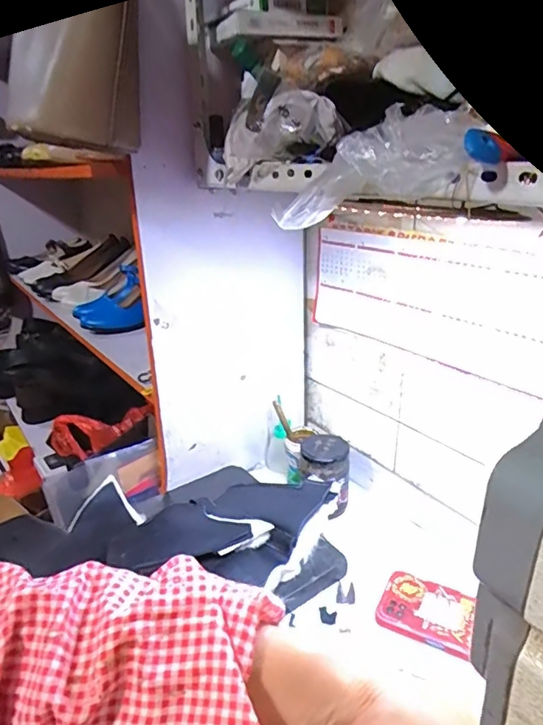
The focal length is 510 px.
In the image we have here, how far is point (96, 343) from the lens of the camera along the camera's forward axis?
102.0cm

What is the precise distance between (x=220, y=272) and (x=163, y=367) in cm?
14.5

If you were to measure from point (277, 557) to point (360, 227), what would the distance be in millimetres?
412

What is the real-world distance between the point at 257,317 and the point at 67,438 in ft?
1.424

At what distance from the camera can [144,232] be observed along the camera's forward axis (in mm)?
561

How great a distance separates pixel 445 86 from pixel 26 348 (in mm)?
1498

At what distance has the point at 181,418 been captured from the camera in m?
0.725

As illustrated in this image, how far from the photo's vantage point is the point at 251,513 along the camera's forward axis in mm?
643

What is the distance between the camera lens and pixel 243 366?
75.6 centimetres

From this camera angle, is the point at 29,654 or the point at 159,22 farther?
the point at 159,22

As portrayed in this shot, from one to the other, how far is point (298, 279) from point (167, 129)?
279mm

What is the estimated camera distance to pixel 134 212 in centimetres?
54.1

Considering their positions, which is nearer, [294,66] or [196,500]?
[294,66]

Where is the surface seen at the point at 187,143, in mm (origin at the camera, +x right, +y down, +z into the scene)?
(-92, -239, 561)

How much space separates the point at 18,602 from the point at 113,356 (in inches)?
32.90

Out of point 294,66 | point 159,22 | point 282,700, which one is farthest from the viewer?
point 294,66

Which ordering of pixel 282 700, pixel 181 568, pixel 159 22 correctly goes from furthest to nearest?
pixel 159 22 > pixel 181 568 > pixel 282 700

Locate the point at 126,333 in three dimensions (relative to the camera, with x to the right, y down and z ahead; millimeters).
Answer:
(-290, -58, 1027)

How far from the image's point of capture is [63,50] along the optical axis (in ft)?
1.548

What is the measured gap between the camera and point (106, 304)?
1004 mm

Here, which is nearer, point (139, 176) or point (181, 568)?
point (181, 568)

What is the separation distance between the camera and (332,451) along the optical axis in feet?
2.227

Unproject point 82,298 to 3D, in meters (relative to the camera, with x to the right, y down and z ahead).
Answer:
(-0.411, -0.139, 1.116)
